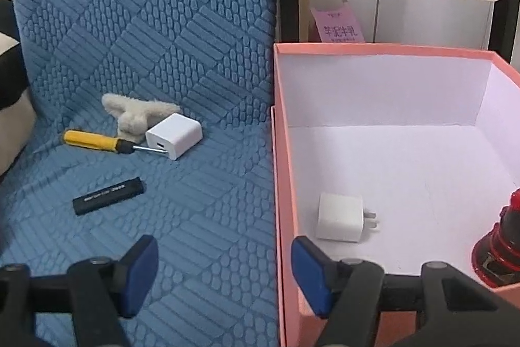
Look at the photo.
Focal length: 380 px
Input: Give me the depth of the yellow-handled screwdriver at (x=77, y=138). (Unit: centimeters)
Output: About 48.8 centimeters.
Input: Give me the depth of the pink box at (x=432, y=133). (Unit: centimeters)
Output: About 45.7 centimeters.
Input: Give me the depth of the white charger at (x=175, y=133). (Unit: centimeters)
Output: About 46.4 centimeters.
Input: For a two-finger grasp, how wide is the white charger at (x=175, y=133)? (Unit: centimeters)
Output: About 5.8 centimeters.
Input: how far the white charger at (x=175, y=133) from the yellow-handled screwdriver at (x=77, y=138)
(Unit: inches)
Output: About 5.5 inches.
